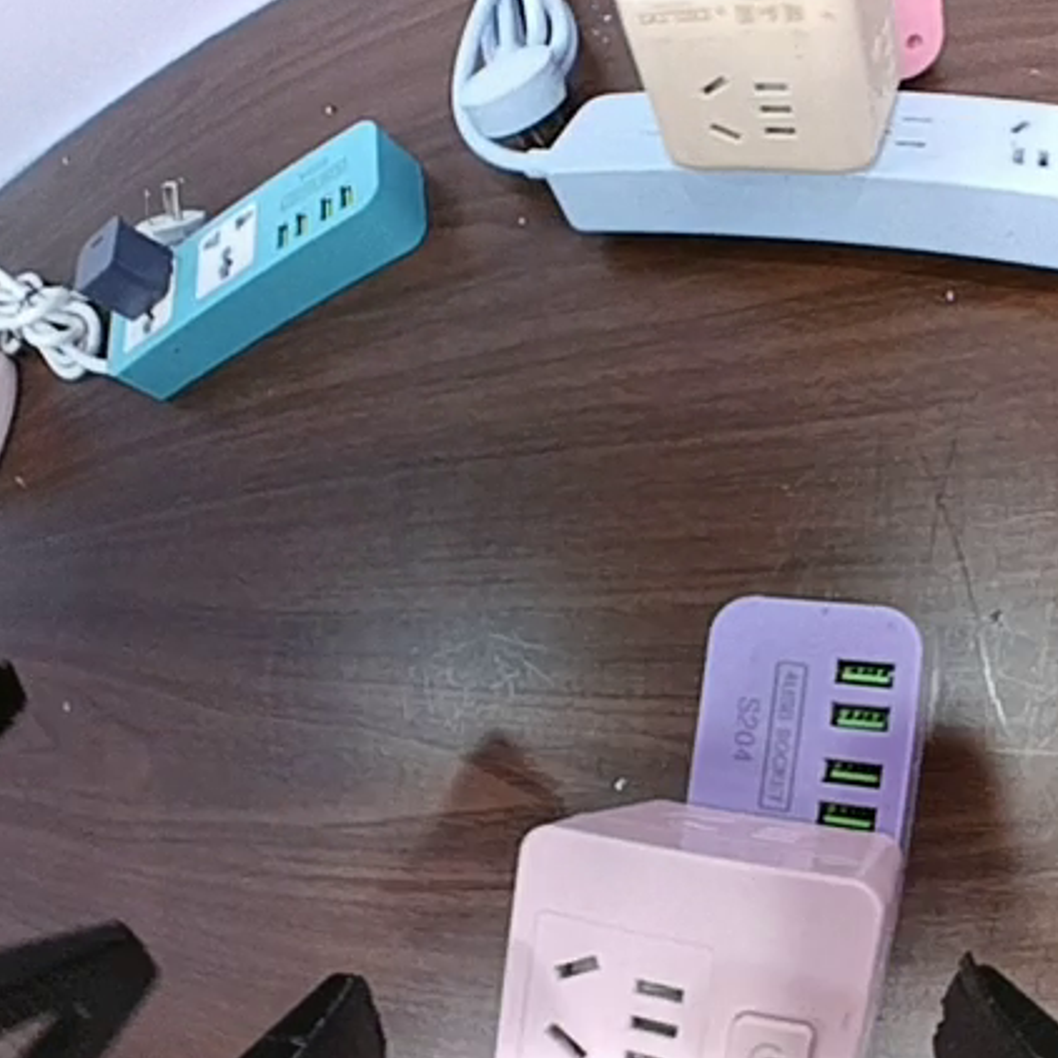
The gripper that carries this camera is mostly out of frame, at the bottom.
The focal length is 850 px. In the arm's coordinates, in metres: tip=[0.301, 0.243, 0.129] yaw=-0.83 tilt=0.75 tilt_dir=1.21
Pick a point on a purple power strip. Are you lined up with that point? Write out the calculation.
Purple power strip: at (811, 733)
Where the gripper would land, going straight down: (735, 975)
Error right in the picture ≈ -0.004 m
Error up in the picture ≈ 0.040 m
Picture right, in the arm's axes = (cos(yaw), sin(yaw)) = (cos(-0.83), sin(-0.83)) = (0.675, -0.738)
Picture up, in the arm's axes = (-sin(yaw), cos(yaw)) = (0.738, 0.675)
Move = error right × picture right + error up × picture up = -0.004 × (0.675, -0.738) + 0.040 × (0.738, 0.675) = (0.027, 0.030) m
Goal = tip + move = (0.301, 0.243) + (0.027, 0.030) = (0.328, 0.273) m
Distance to move = √(0.027² + 0.030²) = 0.040 m
Lined up (within 0.02 m)? 0.040 ≥ 0.02, so no
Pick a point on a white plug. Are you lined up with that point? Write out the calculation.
White plug: at (765, 68)
Where the gripper would land, going straight down: (735, 975)
Error right in the picture ≈ 0.012 m
Error up in the picture ≈ 0.182 m
Picture right, in the arm's axes = (cos(yaw), sin(yaw)) = (cos(-0.83), sin(-0.83)) = (0.675, -0.738)
Picture up, in the arm's axes = (-sin(yaw), cos(yaw)) = (0.738, 0.675)
Move = error right × picture right + error up × picture up = 0.012 × (0.675, -0.738) + 0.182 × (0.738, 0.675) = (0.142, 0.114) m
Goal = tip + move = (0.301, 0.243) + (0.142, 0.114) = (0.443, 0.357) m
Distance to move = √(0.142² + 0.114²) = 0.182 m
Lined up (within 0.02 m)? 0.182 ≥ 0.02, so no
